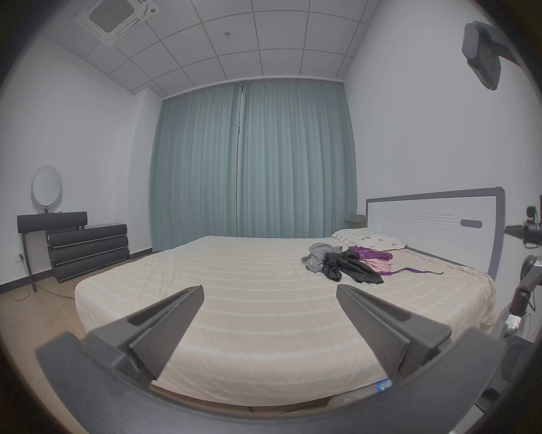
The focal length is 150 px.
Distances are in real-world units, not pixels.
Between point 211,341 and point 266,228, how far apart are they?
171.0cm

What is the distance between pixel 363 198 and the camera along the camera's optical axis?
1721 millimetres

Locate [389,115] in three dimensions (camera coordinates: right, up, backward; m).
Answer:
(1.179, 1.000, -1.005)

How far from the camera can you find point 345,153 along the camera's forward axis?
1865mm

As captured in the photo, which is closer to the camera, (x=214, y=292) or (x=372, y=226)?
(x=214, y=292)

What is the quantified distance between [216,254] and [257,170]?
132.8 centimetres

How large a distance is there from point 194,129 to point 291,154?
1.59 meters

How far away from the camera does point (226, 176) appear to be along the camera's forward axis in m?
1.97

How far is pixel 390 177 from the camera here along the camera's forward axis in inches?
46.07

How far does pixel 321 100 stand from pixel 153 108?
2921mm

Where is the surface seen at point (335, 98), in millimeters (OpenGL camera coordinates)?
(1028, 1869, -1804)

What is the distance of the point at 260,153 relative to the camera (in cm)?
193.1

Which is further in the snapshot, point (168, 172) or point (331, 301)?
point (168, 172)

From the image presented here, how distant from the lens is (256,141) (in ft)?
6.31

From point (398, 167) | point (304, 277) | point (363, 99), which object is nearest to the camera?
point (304, 277)

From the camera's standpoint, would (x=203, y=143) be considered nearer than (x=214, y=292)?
No

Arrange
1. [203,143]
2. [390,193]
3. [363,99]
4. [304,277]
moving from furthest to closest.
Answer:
1. [203,143]
2. [363,99]
3. [390,193]
4. [304,277]

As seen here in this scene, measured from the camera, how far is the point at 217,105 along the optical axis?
1.92m

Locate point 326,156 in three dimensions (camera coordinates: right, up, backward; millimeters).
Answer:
(788, 844, -1888)

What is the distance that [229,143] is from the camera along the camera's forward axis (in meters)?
1.95

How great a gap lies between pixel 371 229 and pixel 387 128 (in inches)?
43.64

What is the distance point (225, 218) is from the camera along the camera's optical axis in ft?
6.58

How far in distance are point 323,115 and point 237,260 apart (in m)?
2.26
